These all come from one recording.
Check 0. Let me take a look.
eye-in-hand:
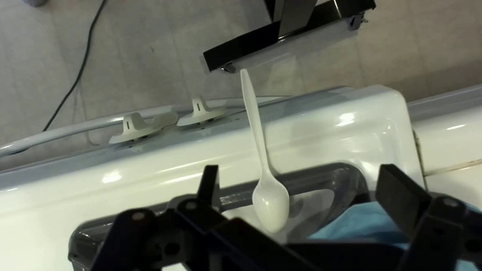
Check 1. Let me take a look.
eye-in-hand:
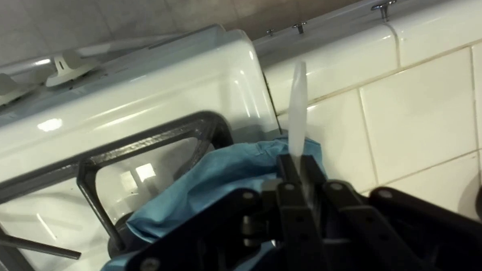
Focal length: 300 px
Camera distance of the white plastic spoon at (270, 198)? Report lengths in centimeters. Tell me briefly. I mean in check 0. The camera is 24.8 cm from the white plastic spoon at (270, 198).
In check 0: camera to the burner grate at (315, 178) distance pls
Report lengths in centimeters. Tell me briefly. Close to 24.8 cm.
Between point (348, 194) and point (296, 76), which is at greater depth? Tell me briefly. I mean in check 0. Point (296, 76) is the farther one.
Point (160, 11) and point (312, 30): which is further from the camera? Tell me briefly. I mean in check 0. The more distant is point (160, 11).
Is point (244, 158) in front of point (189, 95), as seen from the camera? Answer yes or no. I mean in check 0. yes
